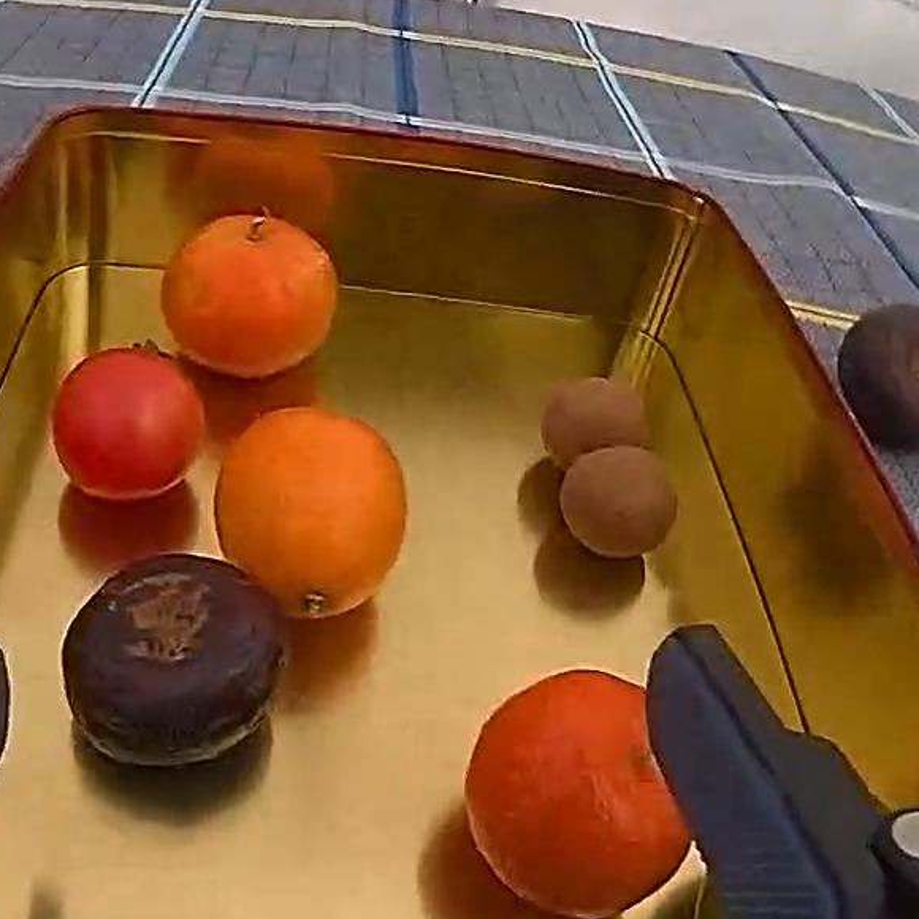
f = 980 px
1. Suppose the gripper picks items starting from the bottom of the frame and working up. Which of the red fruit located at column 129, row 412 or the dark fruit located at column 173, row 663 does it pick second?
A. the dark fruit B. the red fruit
B. the red fruit
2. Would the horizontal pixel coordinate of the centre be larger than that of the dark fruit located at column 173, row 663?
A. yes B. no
A. yes
